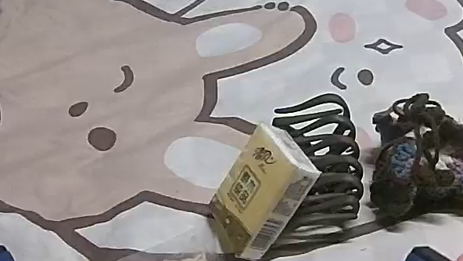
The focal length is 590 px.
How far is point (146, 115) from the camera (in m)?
0.510
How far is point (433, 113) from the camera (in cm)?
40.0
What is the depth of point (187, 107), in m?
0.514
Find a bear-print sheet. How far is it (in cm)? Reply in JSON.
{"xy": [86, 125], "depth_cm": 50.3}
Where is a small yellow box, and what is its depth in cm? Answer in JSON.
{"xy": [273, 174], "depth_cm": 36.4}
